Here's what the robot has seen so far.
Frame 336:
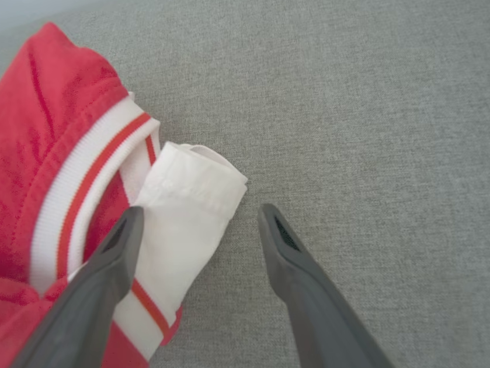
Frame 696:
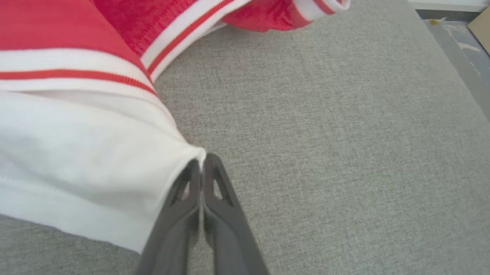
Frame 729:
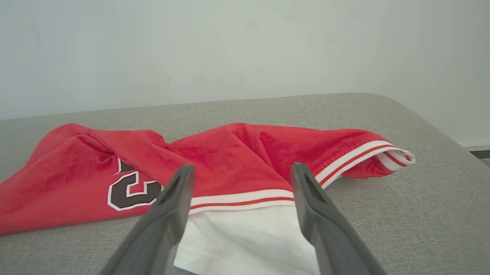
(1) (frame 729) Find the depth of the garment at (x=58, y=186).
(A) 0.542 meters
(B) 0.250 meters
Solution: (B)
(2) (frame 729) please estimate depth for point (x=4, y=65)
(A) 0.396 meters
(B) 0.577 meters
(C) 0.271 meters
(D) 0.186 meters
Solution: (B)
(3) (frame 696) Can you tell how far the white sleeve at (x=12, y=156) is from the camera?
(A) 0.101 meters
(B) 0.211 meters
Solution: (A)
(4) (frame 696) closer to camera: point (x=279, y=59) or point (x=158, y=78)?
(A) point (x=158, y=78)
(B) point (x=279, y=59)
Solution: (A)
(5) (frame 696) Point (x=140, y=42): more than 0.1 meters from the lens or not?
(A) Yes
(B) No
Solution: (A)
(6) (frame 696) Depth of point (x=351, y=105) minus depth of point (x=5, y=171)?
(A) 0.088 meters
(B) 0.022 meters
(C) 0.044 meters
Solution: (A)
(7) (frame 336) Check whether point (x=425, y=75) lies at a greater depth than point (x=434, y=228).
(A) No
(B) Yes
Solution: (B)
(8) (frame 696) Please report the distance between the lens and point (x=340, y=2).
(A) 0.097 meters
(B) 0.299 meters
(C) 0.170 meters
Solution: (C)
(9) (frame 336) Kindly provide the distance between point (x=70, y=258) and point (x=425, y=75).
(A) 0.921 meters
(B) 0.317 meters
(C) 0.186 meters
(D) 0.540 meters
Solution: (C)
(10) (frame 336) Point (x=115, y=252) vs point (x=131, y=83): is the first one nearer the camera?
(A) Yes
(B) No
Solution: (A)
